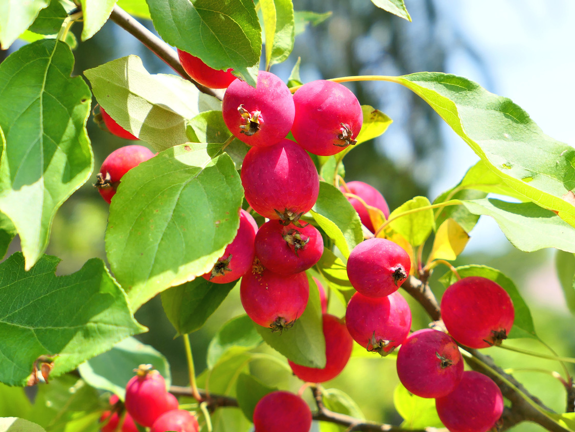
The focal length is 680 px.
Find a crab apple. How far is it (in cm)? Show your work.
Pixel: (279, 180)
Edges: (255, 148), (303, 213)
Apparent size = √((303 - 255)² + (213 - 148)²) = 81 px
Real size ≈ 2.5 cm
Distance from the camera = focal length × real size / apparent size = 680 × 2.5 / 81 = 21.0 cm
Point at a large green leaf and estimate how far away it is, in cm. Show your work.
Pixel: (40, 138)
Edges: (28, 268), (43, 40)
Apparent size = √((43 - 28)² + (268 - 40)²) = 228 px
Real size ≈ 6.5 cm
Distance from the camera = focal length × real size / apparent size = 680 × 6.5 / 228 = 19.4 cm
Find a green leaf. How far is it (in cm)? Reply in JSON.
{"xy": [518, 151], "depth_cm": 21.6}
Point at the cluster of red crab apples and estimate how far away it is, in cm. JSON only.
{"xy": [303, 247], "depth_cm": 22.0}
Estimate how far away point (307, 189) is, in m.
0.212
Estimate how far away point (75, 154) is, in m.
0.189
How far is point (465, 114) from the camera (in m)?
0.221
